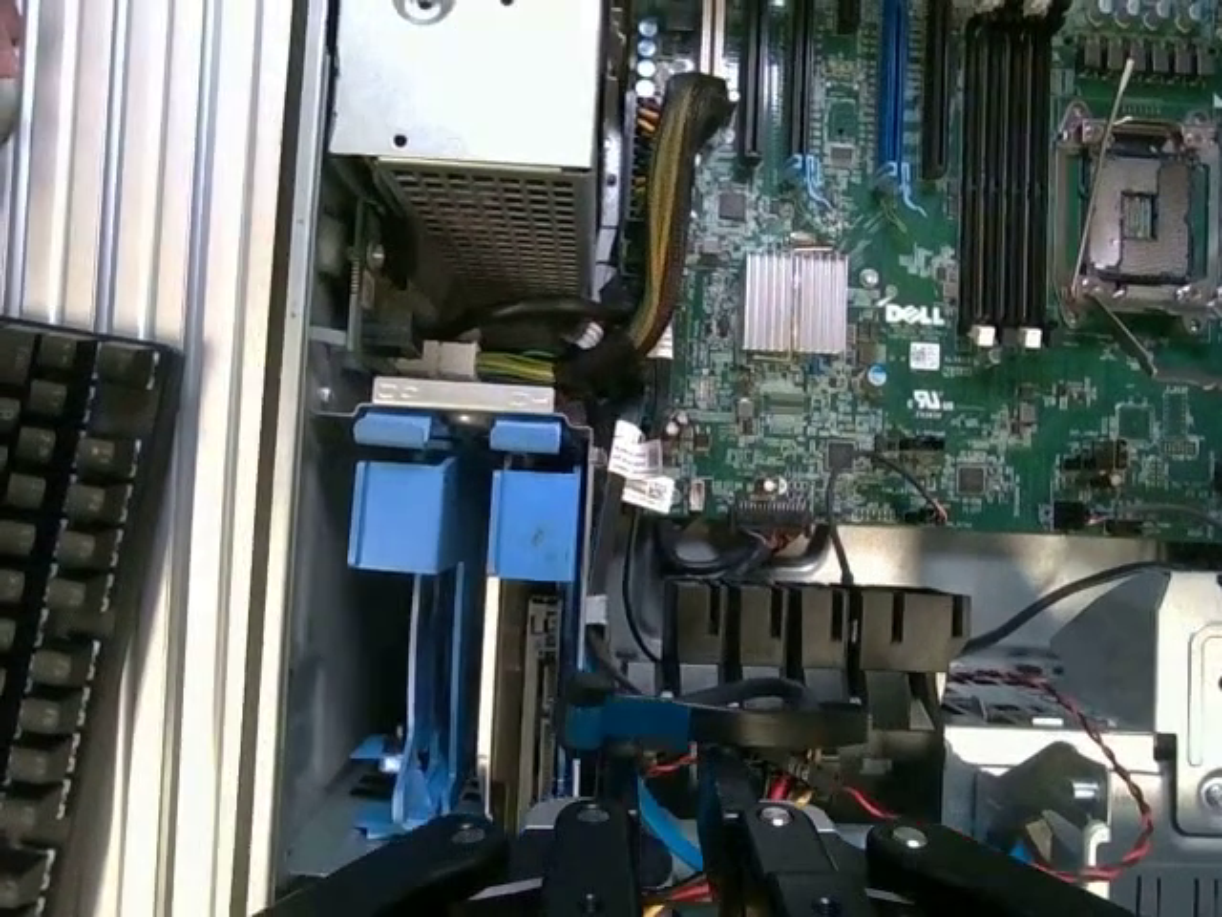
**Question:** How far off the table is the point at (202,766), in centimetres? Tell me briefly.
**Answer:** Its height is 0.0 cm.

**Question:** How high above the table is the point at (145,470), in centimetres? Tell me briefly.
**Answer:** It's 2.0 cm up.

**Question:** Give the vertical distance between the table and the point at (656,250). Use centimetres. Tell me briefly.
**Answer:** Its height is 9.2 cm.

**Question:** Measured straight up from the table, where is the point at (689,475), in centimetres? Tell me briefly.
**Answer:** Its height is 1.8 cm.

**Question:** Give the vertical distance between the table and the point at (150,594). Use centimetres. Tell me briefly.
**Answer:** It's 0.0 cm up.

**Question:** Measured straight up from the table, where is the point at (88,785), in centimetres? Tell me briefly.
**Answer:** It's 1.8 cm up.

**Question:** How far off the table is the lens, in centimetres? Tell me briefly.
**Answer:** The camera is at 33.5 cm.

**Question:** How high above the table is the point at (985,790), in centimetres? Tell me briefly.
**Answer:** Its height is 10.1 cm.

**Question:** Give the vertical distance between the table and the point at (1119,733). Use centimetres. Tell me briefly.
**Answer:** Its height is 9.1 cm.

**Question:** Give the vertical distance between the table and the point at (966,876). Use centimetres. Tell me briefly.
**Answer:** It's 24.4 cm up.

